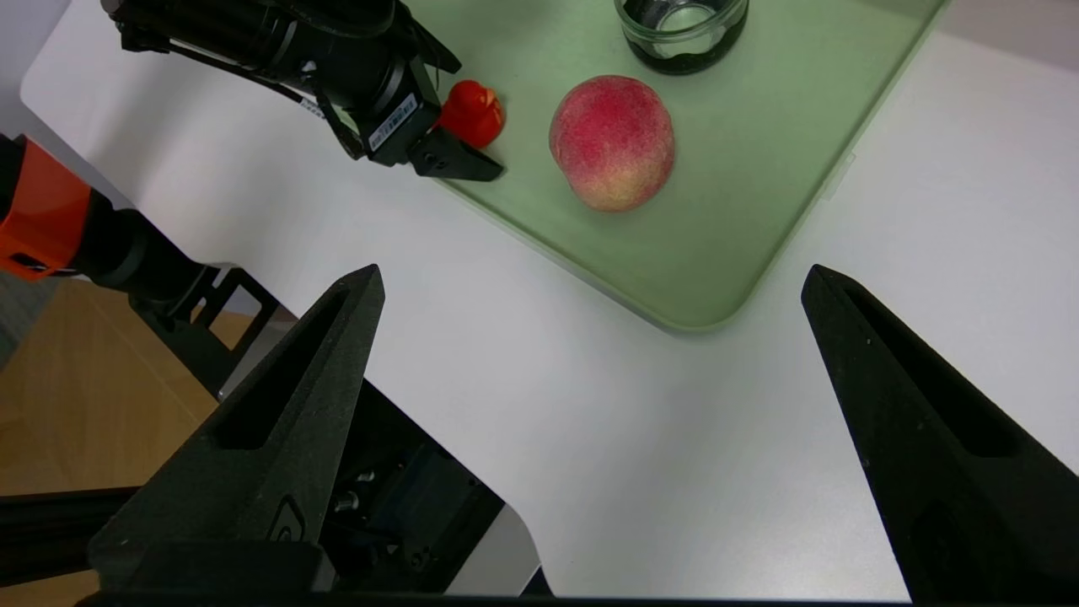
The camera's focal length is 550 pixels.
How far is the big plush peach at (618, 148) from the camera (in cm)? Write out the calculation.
Actual span ~ 7.4 cm
Endpoints: (581, 84), (648, 199)
Span in the image = sqrt((648 - 581)**2 + (199 - 84)**2) = 133 px
Depth = focal length * actual span / span in the image = 550 * 7.4 / 133 = 30.6 cm
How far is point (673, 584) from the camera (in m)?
0.29
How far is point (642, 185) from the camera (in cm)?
30.9
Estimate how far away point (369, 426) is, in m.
0.50
